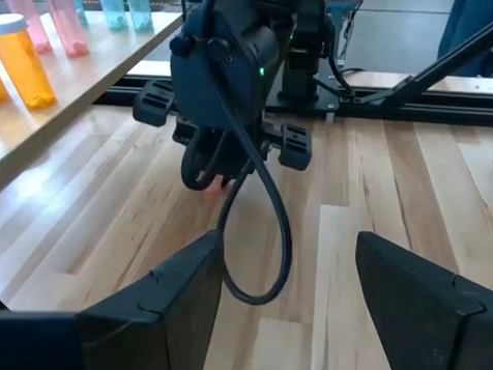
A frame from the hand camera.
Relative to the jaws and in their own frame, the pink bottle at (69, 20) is 197 mm to the left, 99 mm up and 252 mm forward.
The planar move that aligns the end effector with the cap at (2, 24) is 186 mm to the left and 83 mm up.
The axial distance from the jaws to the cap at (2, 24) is 148 mm.
